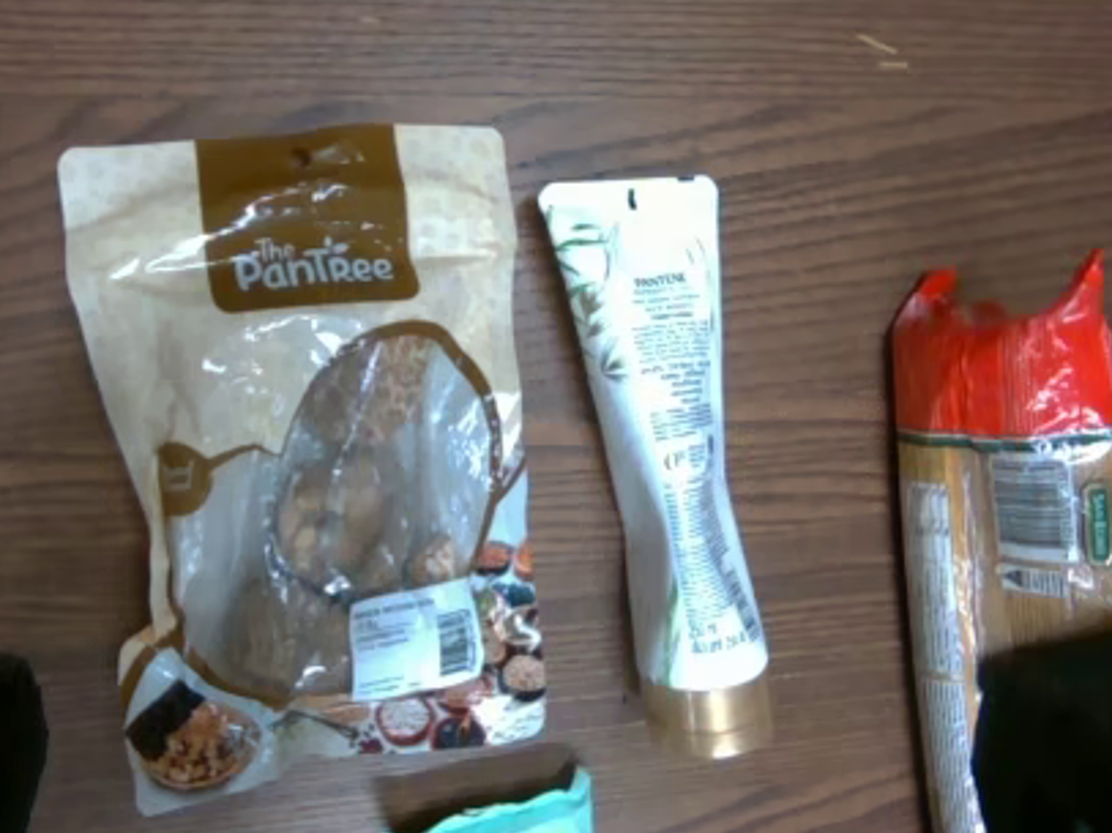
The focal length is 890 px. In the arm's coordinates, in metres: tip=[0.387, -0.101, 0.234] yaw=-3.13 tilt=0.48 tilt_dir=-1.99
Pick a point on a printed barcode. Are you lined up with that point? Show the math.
Printed barcode: at (1028, 482)
Spot straight below the gripper: (359, 473)
Gap right in the picture ~ 0.244 m
Gap up in the picture ~ -0.002 m
Picture right, in the arm's axes = (cos(yaw), sin(yaw)) = (cos(-3.13), sin(-3.13)) = (-1.000, -0.012)
Picture up, in the arm's axes = (-sin(yaw), cos(yaw)) = (0.012, -1.000)
Move = gap right * picture right + gap up * picture up = 0.244 * (-1.000, -0.012) + (-0.002) * (0.012, -1.000) = (-0.244, -0.001) m
New position = tip + move = (0.387, -0.101) + (-0.244, -0.001) = (0.143, -0.102) m
Length of the move = sqrt((-0.244)**2 + (-0.001)**2) = 0.244 m
Lined up (within 0.02 m)? 0.244 >= 0.02, so no
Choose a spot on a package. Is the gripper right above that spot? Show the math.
Package: at (293, 263)
Spot straight below the gripper: (359, 473)
Gap right in the picture ~ -0.022 m
Gap up in the picture ~ 0.071 m
Picture right, in the arm's axes = (cos(yaw), sin(yaw)) = (cos(-3.13), sin(-3.13)) = (-1.000, -0.012)
Picture up, in the arm's axes = (-sin(yaw), cos(yaw)) = (0.012, -1.000)
Move = gap right * picture right + gap up * picture up = -0.022 * (-1.000, -0.012) + 0.071 * (0.012, -1.000) = (0.023, -0.071) m
New position = tip + move = (0.387, -0.101) + (0.023, -0.071) = (0.410, -0.172) m
Length of the move = sqrt(0.023**2 + (-0.071)**2) = 0.075 m
Lined up (within 0.02 m)? 0.075 >= 0.02, so no
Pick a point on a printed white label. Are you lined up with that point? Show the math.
Printed white label: at (416, 626)
Spot straight below the gripper: (359, 473)
Gap right in the picture ~ 0.021 m
Gap up in the picture ~ -0.055 m
Picture right, in the arm's axes = (cos(yaw), sin(yaw)) = (cos(-3.13), sin(-3.13)) = (-1.000, -0.012)
Picture up, in the arm's axes = (-sin(yaw), cos(yaw)) = (0.012, -1.000)
Move = gap right * picture right + gap up * picture up = 0.021 * (-1.000, -0.012) + (-0.055) * (0.012, -1.000) = (-0.022, 0.055) m
New position = tip + move = (0.387, -0.101) + (-0.022, 0.055) = (0.365, -0.046) m
Length of the move = sqrt((-0.022)**2 + 0.055**2) = 0.059 m
Lined up (within 0.02 m)? 0.059 >= 0.02, so no
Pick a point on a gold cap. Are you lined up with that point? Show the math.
Gold cap: at (706, 722)
Spot straight below the gripper: (359, 473)
Gap right in the picture ~ 0.120 m
Gap up in the picture ~ -0.086 m
Picture right, in the arm's axes = (cos(yaw), sin(yaw)) = (cos(-3.13), sin(-3.13)) = (-1.000, -0.012)
Picture up, in the arm's axes = (-sin(yaw), cos(yaw)) = (0.012, -1.000)
Move = gap right * picture right + gap up * picture up = 0.120 * (-1.000, -0.012) + (-0.086) * (0.012, -1.000) = (-0.121, 0.085) m
New position = tip + move = (0.387, -0.101) + (-0.121, 0.085) = (0.266, -0.016) m
Length of the move = sqrt((-0.121)**2 + 0.085**2) = 0.148 m
Lined up (within 0.02 m)? 0.148 >= 0.02, so no
